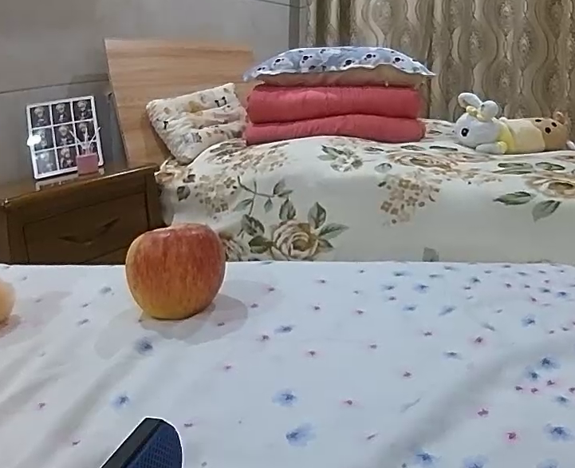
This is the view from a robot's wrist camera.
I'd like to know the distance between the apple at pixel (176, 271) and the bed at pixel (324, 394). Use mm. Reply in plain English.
Somewhere around 167 millimeters.
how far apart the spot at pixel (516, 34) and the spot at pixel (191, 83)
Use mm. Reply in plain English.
Estimated: 1371 millimeters.
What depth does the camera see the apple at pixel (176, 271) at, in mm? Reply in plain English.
I'd say 401 millimeters.
